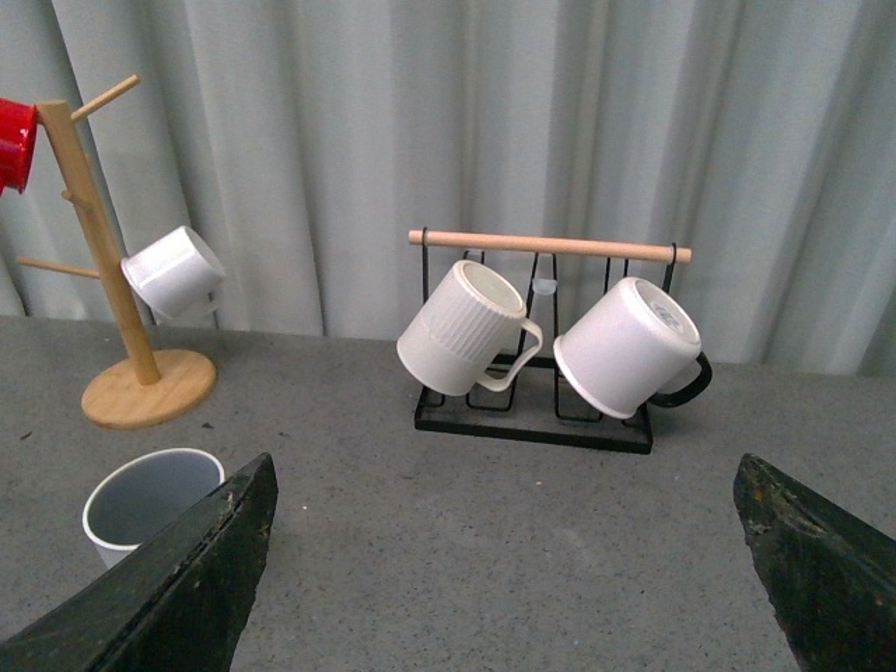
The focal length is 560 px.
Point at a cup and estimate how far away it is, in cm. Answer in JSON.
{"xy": [473, 311], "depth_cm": 45.3}
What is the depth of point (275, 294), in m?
0.673
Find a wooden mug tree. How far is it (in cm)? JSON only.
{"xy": [150, 388], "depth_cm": 58.5}
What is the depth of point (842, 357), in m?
0.627
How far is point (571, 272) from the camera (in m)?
0.589
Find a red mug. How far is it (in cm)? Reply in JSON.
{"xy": [17, 118], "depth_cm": 42.9}
